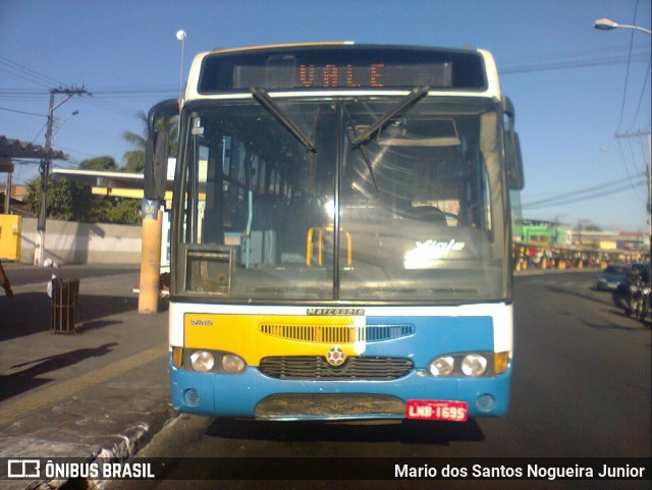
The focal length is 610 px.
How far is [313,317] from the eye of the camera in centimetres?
443

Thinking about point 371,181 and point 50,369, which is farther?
point 50,369

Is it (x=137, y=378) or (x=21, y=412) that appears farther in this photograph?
(x=137, y=378)

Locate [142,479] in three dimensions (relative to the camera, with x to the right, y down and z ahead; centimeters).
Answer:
(-141, 180, 471)

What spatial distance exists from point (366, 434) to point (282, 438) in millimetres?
792

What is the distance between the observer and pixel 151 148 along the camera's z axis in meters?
5.01

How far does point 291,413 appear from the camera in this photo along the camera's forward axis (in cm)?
450

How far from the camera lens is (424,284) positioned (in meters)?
4.57

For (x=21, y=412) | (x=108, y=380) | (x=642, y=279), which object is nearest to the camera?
(x=21, y=412)

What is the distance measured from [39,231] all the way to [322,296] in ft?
99.8

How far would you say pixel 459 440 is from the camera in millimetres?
5738

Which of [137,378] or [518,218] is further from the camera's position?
[137,378]

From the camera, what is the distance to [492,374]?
4473mm

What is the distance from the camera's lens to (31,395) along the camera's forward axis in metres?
6.53

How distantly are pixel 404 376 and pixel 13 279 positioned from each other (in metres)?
21.5

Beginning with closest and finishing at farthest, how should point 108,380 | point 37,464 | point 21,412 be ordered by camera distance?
point 37,464
point 21,412
point 108,380

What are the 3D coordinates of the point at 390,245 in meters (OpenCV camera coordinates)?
(0.49, 0.00, 4.68)

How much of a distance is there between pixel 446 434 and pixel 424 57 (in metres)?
3.49

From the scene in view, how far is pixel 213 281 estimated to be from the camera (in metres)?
4.66

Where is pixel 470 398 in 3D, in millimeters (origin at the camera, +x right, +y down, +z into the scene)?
(1046, 1116, 4449)

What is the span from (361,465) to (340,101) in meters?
2.91

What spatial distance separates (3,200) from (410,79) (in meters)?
29.1

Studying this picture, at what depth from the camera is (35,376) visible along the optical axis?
294 inches
